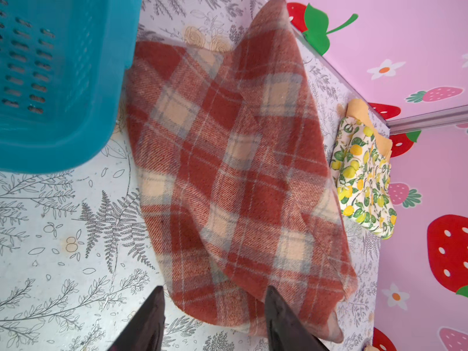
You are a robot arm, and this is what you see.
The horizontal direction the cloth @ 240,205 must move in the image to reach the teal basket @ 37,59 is left.
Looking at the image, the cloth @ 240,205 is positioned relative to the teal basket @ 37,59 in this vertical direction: down.
